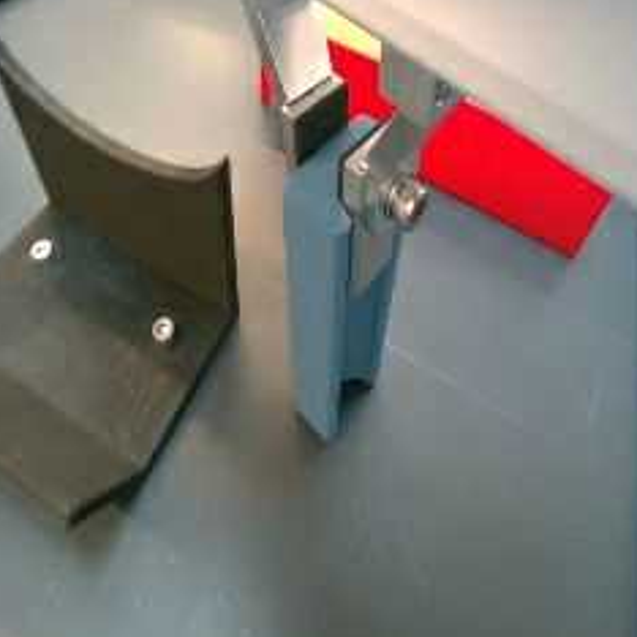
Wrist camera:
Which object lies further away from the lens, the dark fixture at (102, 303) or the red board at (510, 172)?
The red board
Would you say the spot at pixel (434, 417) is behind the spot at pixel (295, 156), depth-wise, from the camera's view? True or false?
True
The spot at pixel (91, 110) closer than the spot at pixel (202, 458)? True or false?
False
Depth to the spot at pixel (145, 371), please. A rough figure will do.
Roughly 20cm
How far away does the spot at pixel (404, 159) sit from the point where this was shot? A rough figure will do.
Roughly 11cm
